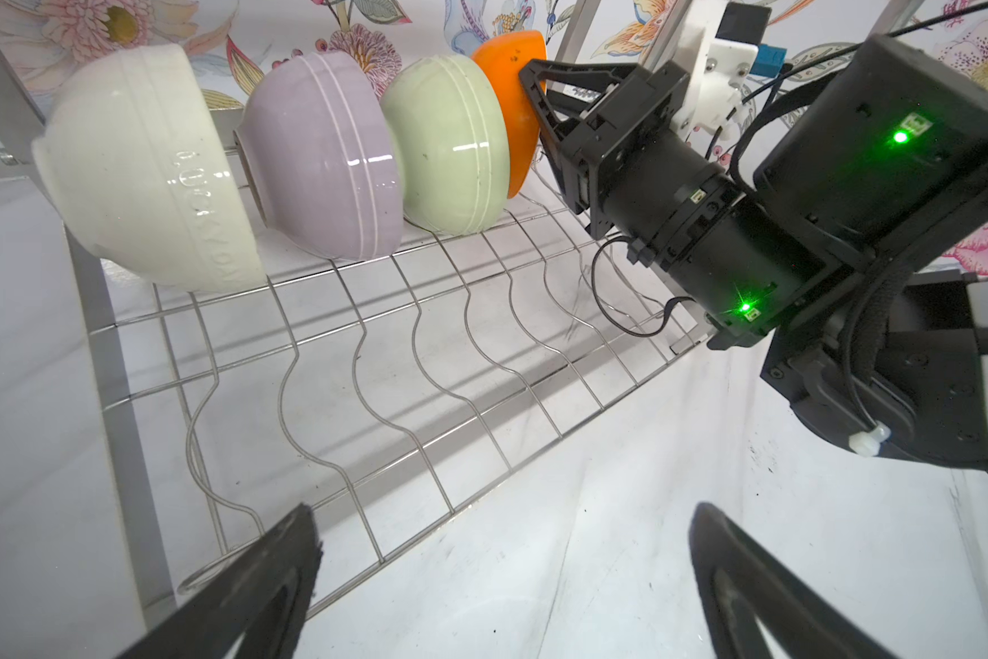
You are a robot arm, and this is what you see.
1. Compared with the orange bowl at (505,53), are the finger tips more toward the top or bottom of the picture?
bottom
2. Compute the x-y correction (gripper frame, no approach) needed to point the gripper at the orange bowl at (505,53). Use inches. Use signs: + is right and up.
0.1, 4.7
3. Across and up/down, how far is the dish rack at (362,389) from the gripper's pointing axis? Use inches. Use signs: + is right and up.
-3.7, -2.7
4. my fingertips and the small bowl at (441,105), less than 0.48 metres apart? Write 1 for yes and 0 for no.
1
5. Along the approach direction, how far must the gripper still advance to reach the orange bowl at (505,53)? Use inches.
9.8
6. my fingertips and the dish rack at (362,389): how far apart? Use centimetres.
18.5
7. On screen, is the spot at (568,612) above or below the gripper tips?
below
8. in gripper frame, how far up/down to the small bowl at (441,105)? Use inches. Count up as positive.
3.5
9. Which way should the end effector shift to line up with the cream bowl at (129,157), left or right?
left
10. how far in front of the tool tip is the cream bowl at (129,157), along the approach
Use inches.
4.0
